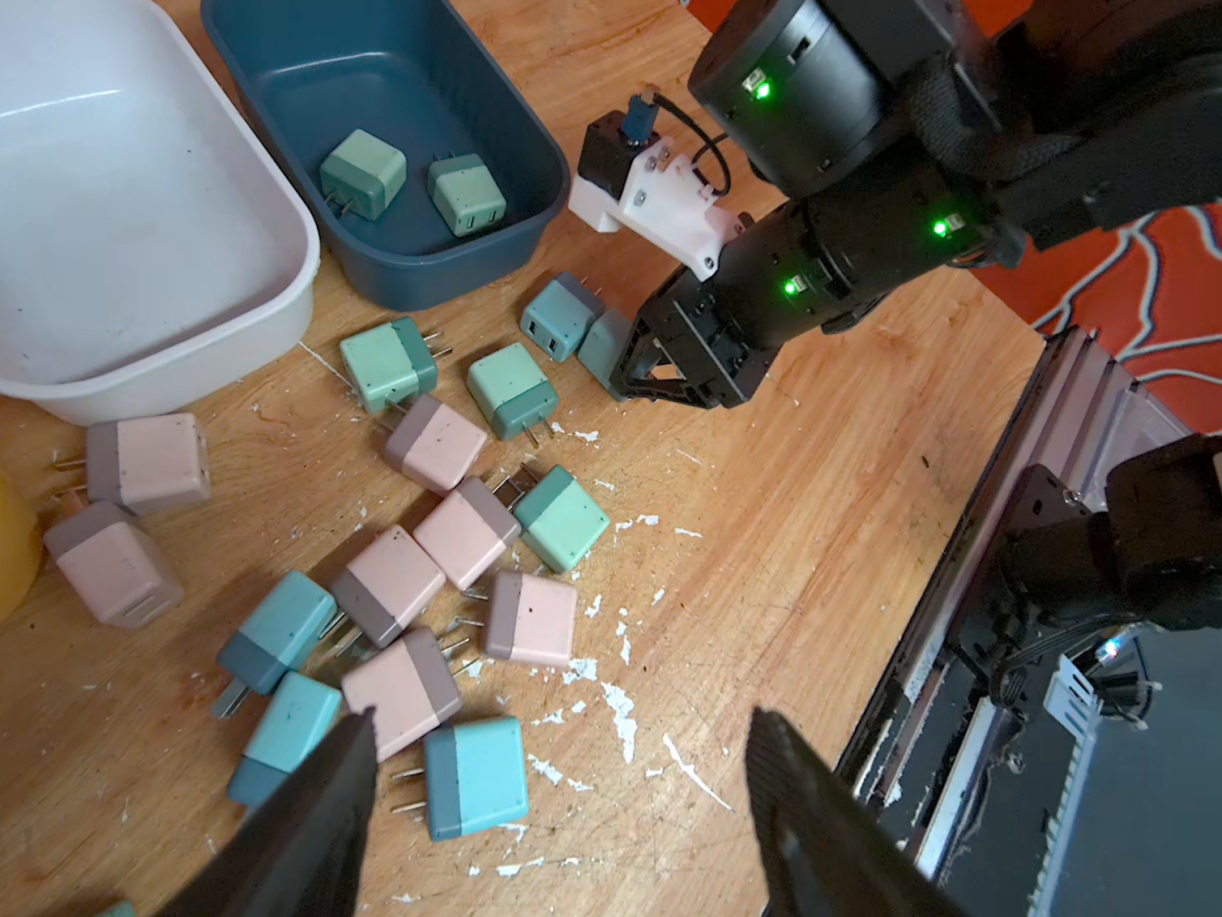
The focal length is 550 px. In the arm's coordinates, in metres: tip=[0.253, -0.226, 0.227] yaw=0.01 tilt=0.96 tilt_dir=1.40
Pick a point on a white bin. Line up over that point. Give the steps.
White bin: at (90, 219)
Going straight down, the gripper lands at: (454, 728)
Offset right in the picture ≈ -0.238 m
Offset up in the picture ≈ 0.254 m
Picture right, in the arm's axes = (cos(yaw), sin(yaw)) = (cos(0.01), sin(0.01)) = (1.000, 0.010)
Picture up, in the arm's axes = (-sin(yaw), cos(yaw)) = (-0.010, 1.000)
Move = offset right × picture right + offset up × picture up = -0.238 × (1.000, 0.010) + 0.254 × (-0.010, 1.000) = (-0.241, 0.252) m
Target = tip + move = (0.253, -0.226) + (-0.241, 0.252) = (0.012, 0.026) m
Length of the move = √((-0.241)² + 0.252²) = 0.349 m
Lined up before the move (within 0.02 m)? 0.349 ≥ 0.02, so no
